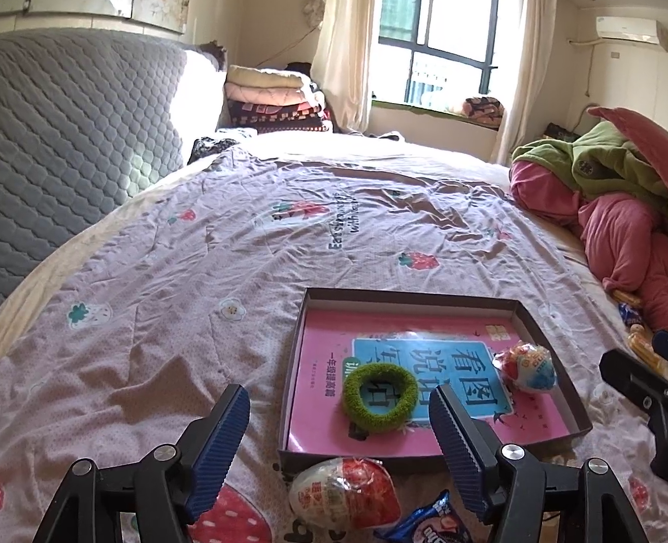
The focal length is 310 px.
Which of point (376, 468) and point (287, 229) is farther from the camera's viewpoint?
point (287, 229)

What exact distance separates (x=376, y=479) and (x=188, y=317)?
282 millimetres

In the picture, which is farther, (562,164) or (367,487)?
(562,164)

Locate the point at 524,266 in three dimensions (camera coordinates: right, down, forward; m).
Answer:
(0.376, -0.018, 0.540)

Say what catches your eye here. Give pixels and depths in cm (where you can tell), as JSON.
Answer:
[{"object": "grey quilted headboard", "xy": [43, 136]}, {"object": "green fuzzy ring", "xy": [380, 398]}, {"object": "blue-and-white toy egg", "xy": [528, 368], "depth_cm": 26.5}, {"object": "lilac strawberry sheet", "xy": [195, 284], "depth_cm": 40.7}, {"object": "red-and-white toy egg", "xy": [345, 492], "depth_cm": 16.1}, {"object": "shallow dark box", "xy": [558, 350]}]

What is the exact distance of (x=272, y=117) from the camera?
1.717 meters

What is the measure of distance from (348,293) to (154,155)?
910 mm

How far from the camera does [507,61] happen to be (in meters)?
2.329

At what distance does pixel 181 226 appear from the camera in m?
0.563

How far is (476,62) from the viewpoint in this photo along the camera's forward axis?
9.045 ft

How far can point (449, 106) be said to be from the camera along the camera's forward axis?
2704 millimetres

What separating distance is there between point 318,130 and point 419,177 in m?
1.121

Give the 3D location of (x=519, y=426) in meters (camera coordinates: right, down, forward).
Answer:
(0.186, 0.150, 0.245)

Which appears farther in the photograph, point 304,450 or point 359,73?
point 359,73

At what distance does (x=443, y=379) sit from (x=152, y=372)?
0.311 meters

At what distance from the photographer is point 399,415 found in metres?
0.244

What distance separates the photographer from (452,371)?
1.033 ft

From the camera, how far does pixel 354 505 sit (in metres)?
0.156
